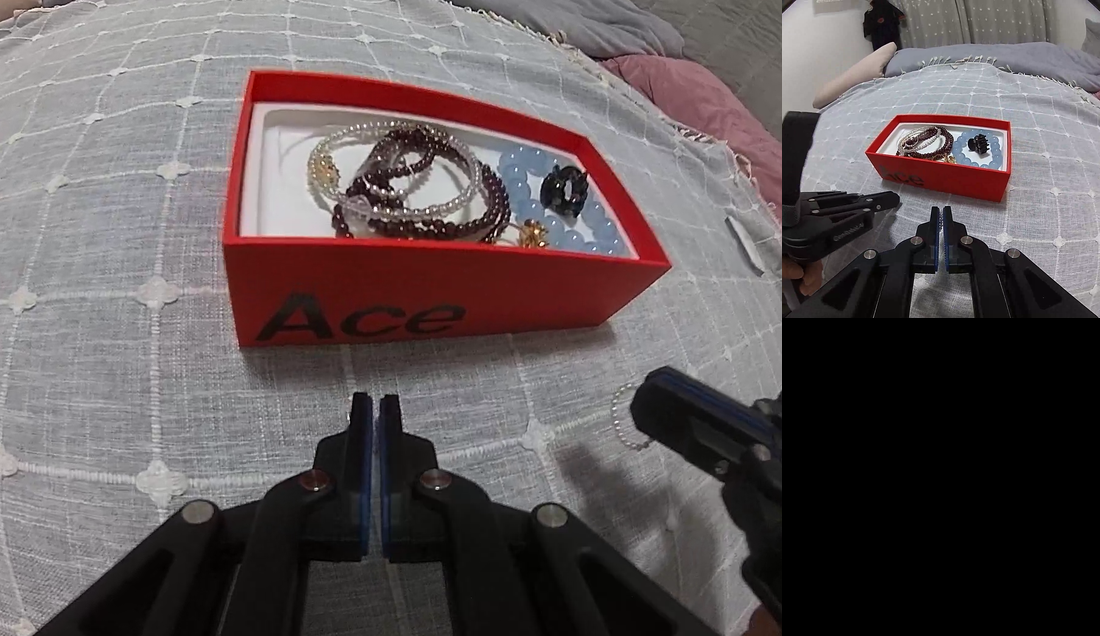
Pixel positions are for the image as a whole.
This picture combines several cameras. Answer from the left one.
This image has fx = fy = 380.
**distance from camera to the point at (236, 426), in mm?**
Looks like 112 mm.

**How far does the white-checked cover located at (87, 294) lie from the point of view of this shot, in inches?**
I'd say 4.5 in.

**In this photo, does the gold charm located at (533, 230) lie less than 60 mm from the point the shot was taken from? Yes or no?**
no

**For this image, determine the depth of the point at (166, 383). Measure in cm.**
That's 11.1 cm.

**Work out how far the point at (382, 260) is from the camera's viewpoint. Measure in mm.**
Around 94 mm.

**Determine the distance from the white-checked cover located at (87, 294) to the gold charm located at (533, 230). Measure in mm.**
Looks like 178 mm.

